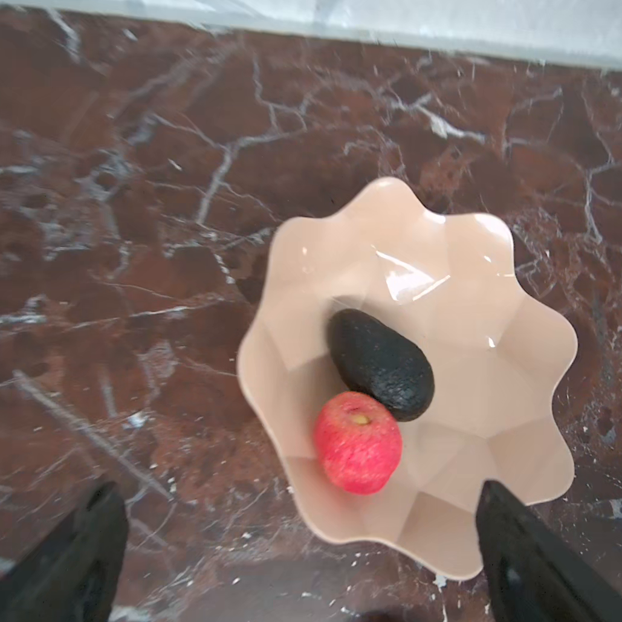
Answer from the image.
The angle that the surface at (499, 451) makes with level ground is 48 deg.
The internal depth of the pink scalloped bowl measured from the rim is 0.059 metres.
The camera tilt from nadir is 19 deg.
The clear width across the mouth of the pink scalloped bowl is 0.235 metres.
